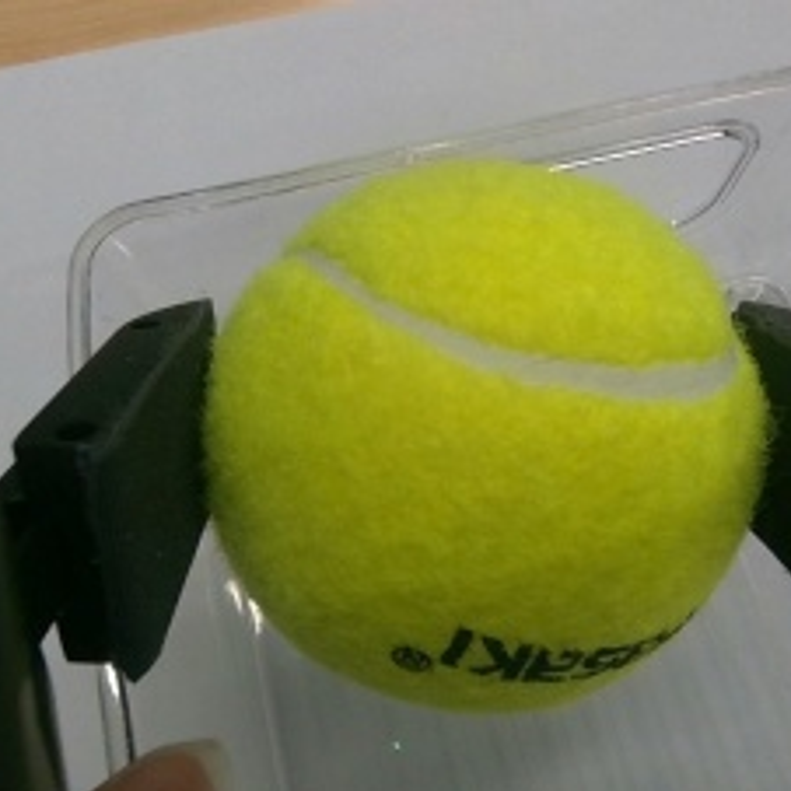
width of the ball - 7 cm
